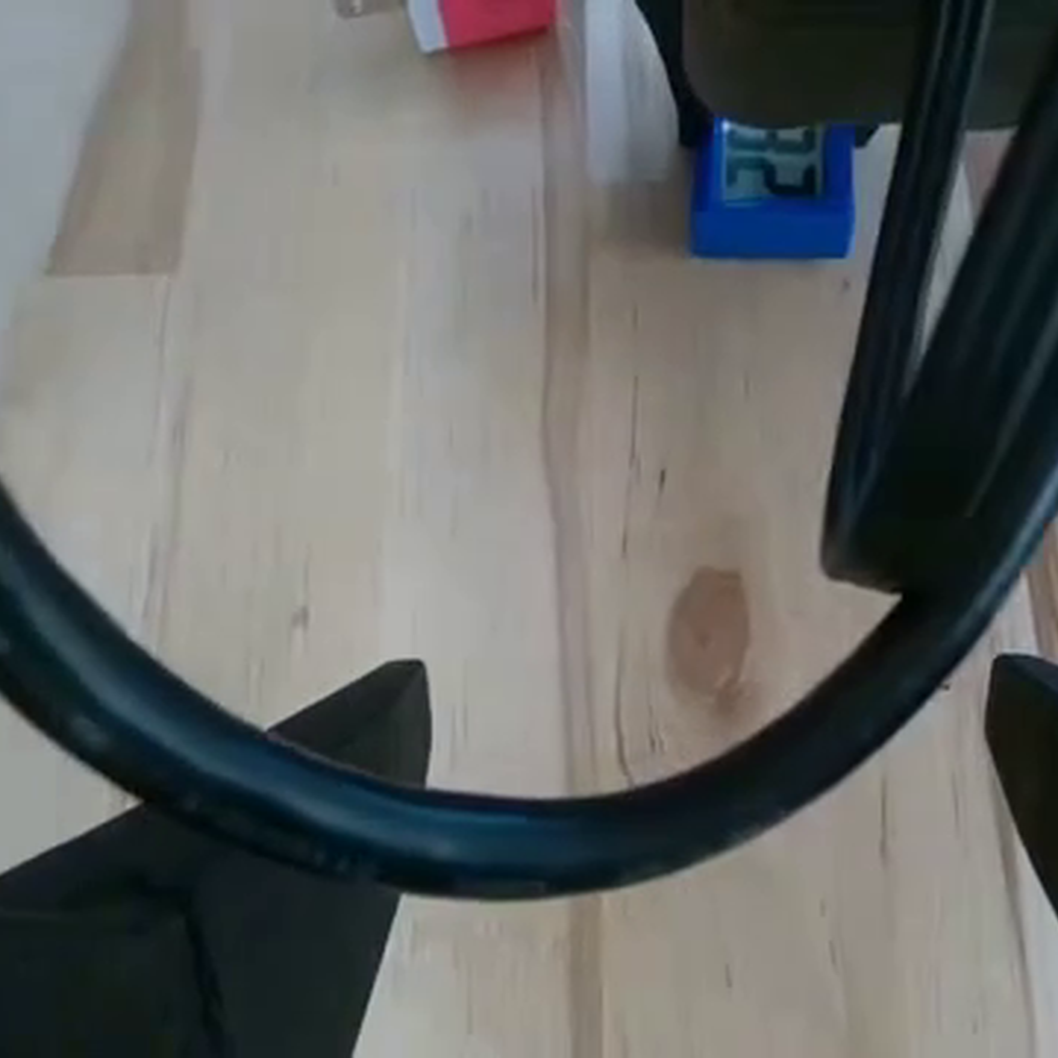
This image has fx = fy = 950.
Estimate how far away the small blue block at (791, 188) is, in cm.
20.8
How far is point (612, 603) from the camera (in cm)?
19.5
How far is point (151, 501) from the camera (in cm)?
20.3
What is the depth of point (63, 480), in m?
0.205
